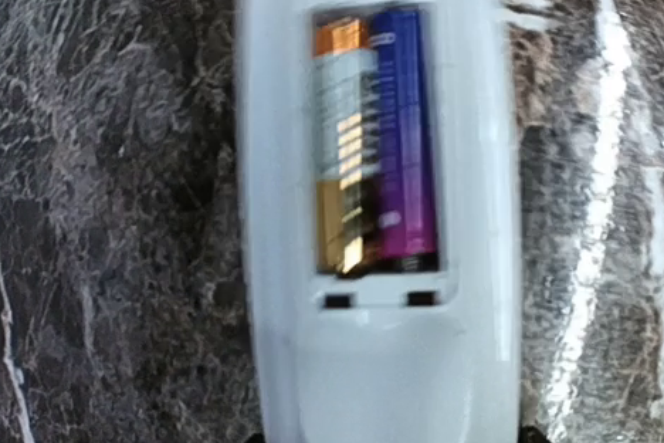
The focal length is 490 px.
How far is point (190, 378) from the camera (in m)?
0.101
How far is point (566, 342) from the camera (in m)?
0.095
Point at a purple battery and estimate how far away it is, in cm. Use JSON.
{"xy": [406, 166], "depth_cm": 7.8}
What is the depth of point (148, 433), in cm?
10.1
